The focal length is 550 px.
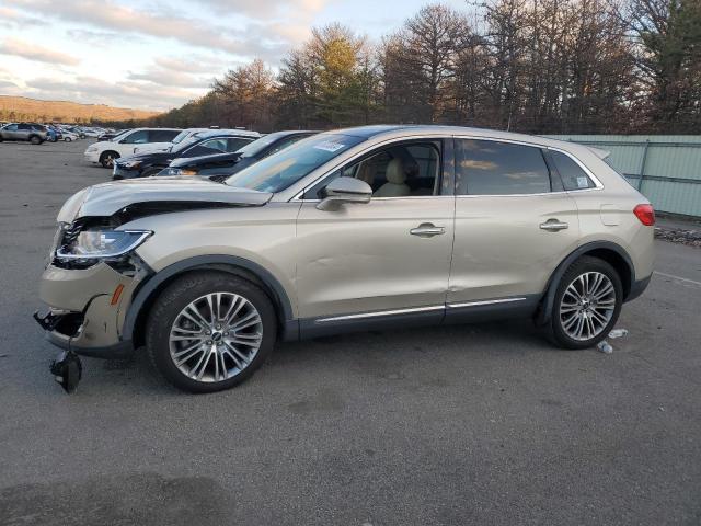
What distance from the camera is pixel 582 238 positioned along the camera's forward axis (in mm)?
4598

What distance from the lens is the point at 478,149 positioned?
4.36m

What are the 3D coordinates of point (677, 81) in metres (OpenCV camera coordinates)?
(11.52, -6.39, 19.48)

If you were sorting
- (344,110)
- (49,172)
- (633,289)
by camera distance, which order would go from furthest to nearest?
(344,110) > (49,172) > (633,289)

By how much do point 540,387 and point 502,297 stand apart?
2.53 ft

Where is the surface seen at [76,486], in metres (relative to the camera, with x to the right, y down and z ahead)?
(-1.32, 1.07, 2.66)

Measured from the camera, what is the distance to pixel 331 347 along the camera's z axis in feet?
14.9

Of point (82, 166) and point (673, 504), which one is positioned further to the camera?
point (82, 166)

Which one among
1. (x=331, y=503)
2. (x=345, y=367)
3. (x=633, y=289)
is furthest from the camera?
(x=633, y=289)

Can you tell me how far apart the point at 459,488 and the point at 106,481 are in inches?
68.7

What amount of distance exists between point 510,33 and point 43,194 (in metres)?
22.2

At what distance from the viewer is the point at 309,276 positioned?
12.2ft

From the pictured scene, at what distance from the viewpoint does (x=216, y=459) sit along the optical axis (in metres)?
2.94

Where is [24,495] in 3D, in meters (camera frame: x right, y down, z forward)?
(-1.51, 1.08, 2.57)

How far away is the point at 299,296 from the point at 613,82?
74.7ft

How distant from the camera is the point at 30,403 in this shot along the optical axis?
11.2 ft

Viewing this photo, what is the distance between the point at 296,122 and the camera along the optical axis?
55.0m

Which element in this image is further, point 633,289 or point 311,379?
point 633,289

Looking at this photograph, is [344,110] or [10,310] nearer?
[10,310]

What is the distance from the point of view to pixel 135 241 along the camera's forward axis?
131 inches

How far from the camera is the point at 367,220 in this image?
3.84m

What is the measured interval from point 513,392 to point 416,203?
4.95 ft

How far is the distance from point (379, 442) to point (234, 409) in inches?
37.3
